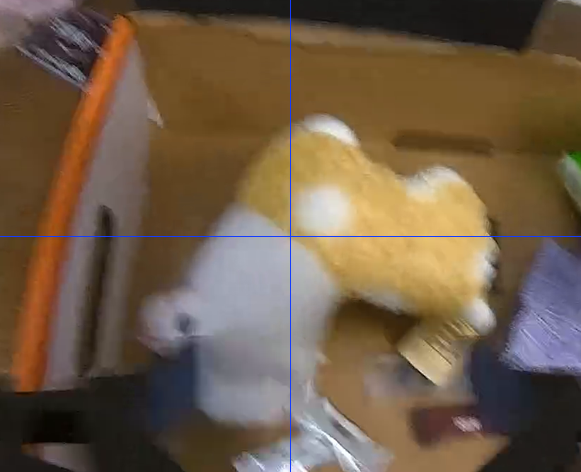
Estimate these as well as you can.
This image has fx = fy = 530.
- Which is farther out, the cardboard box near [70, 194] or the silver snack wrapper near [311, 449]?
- The silver snack wrapper.
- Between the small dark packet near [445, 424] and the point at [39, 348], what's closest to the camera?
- The point at [39, 348].
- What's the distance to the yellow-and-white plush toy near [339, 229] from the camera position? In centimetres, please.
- 18.8 cm.
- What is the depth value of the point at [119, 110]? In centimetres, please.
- 21.0 cm.
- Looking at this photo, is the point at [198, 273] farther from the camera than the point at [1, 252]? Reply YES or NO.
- NO.
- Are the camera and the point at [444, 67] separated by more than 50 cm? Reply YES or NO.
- NO.
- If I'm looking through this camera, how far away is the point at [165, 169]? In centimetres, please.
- 26.1 cm.
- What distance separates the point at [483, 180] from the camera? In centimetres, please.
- 27.3 cm.
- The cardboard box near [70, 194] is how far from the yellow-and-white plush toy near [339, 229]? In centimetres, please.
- 9.5 cm.
